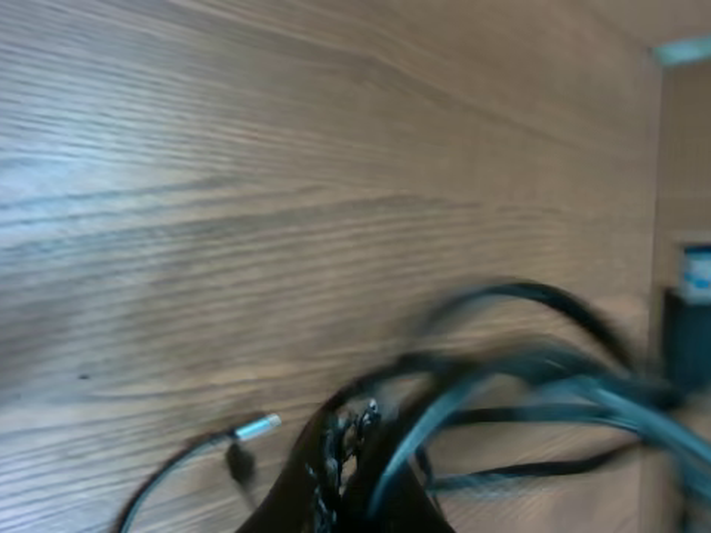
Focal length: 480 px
Question: Measured from the camera, is the spot at x=467, y=101 farther than the spot at x=597, y=65? Return a boolean.
Answer: False

Question: How far from the camera would you say the spot at x=147, y=320 is? Roughly is fine.
Answer: 0.27 meters.

Question: Estimate depth: the spot at x=347, y=30. Roughly is fine.
Answer: 0.35 meters.

Question: Of the spot at x=683, y=199 and the spot at x=393, y=114, which lies nearer to the camera?
Answer: The spot at x=393, y=114.

Question: What's the depth to the spot at x=6, y=456? Roughly is fine.
Answer: 0.23 meters.

